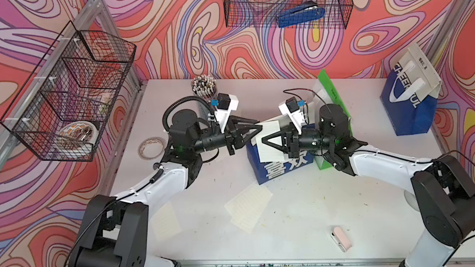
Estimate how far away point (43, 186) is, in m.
0.751
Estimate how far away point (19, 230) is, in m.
0.673
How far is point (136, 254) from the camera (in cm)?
44.6
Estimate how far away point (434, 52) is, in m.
1.121
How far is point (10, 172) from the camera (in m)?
0.657
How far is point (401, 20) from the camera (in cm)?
105.2
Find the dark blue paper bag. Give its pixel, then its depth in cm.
(406, 110), 95.8 cm
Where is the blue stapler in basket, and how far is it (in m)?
(309, 10), 0.905 m
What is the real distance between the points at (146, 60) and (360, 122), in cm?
87.1
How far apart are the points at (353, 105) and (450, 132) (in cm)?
34.7
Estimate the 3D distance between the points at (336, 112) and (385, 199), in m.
0.399
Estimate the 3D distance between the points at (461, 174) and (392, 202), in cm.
43.9
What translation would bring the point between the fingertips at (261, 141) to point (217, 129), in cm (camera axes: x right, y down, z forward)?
-10.9, -3.7, -6.4
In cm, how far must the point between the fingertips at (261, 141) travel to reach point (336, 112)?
21.8
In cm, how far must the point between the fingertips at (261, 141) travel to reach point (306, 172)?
23.4
